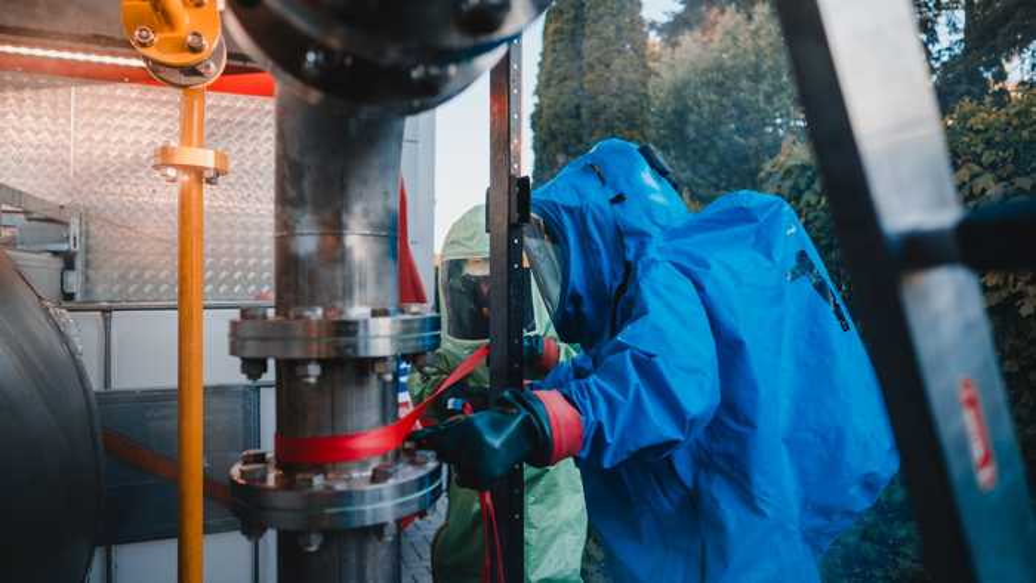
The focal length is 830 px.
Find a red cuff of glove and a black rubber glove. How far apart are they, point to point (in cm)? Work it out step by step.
Red cuff of glove: at (561, 425), depth: about 138.8 cm
Black rubber glove: at (492, 440), depth: about 130.7 cm
Gap across the image: about 11.5 cm
Depth gap = 138.8 - 130.7 = 8.1 cm
Straight-line distance = sqrt(gap across the image^2 + depth gap^2) = sqrt(11.5^2 + 8.1^2) = 14.1 cm
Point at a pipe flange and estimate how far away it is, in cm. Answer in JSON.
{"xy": [335, 338], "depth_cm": 104.5}
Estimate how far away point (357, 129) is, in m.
1.077
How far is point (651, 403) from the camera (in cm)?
146.0
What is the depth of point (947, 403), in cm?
71.6
